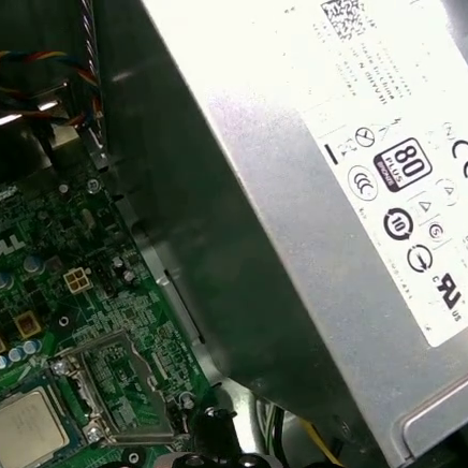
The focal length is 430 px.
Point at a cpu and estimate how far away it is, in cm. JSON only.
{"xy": [20, 428], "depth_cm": 19.6}
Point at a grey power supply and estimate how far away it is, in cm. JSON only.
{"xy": [350, 214], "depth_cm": 8.6}
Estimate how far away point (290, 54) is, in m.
0.09
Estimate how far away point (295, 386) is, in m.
0.11
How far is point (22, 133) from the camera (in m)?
0.19
